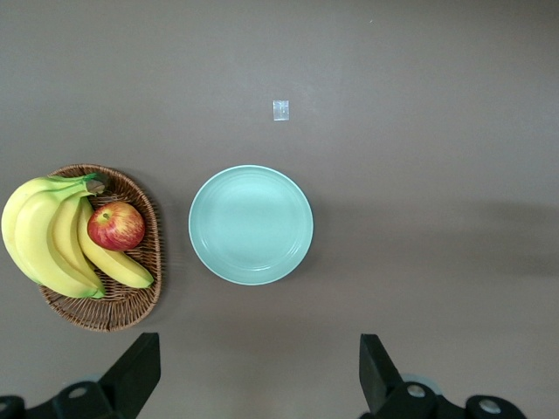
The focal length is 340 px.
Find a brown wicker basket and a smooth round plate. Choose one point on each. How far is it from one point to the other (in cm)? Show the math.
Brown wicker basket: pixel (125, 305), depth ≈ 57.8 cm
Smooth round plate: pixel (251, 216), depth ≈ 55.8 cm
Gap across the image ≈ 26.7 cm
Depth gap = 57.8 - 55.8 = 2.0 cm
Distance = √(gap across the image² + depth gap²) = √(26.7² + 2.0²) = 26.8 cm
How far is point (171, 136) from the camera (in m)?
0.54
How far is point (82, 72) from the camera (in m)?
0.52
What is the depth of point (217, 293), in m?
0.59
